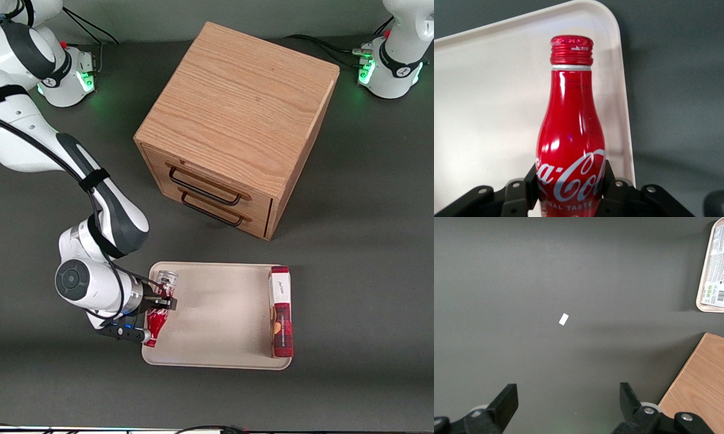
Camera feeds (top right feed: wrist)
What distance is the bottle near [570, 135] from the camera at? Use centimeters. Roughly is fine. about 10 centimeters
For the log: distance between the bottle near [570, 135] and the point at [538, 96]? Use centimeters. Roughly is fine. about 11 centimeters
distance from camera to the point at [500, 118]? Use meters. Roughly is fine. about 0.22 meters
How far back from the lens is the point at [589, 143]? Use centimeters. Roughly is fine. about 11 centimeters
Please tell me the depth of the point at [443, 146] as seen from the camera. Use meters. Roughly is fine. about 0.25 meters
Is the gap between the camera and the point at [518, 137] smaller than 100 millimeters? no
